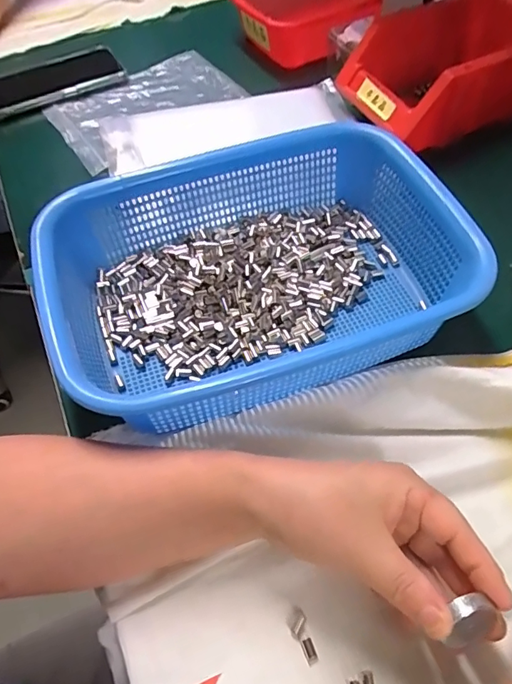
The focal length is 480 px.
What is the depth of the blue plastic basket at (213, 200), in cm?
35.7
